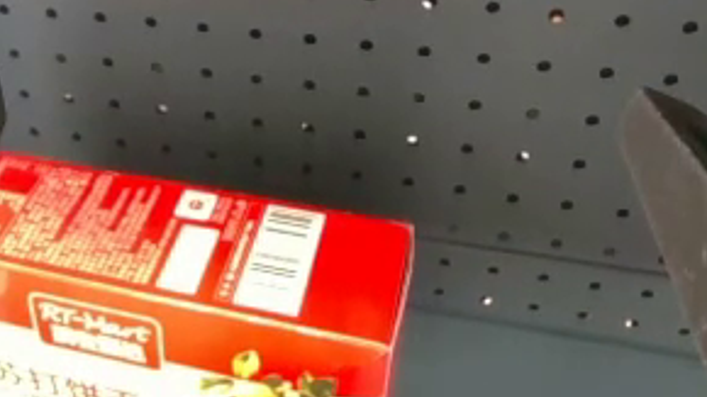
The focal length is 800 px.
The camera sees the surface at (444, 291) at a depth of 0.449 m.
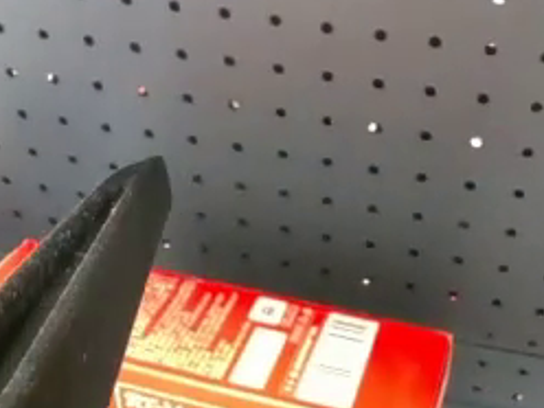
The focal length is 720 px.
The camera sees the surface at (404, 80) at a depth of 0.335 m.
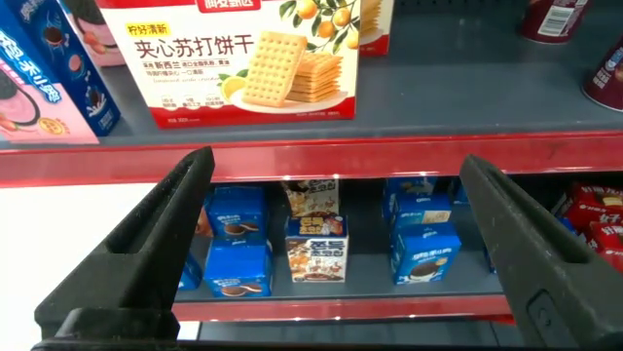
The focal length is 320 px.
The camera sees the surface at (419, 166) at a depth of 0.318 m.
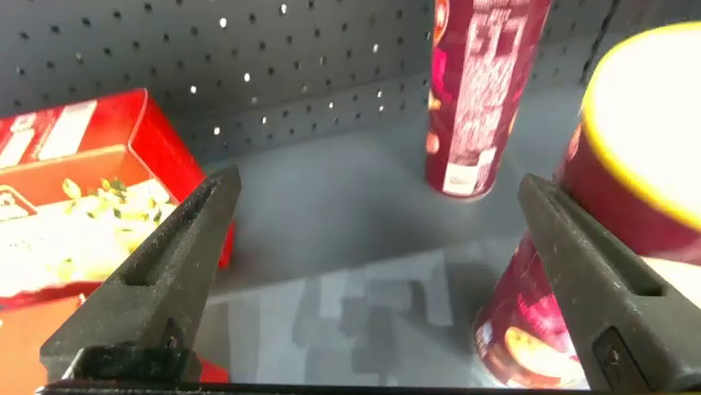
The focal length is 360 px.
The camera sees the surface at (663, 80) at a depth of 0.095 m.
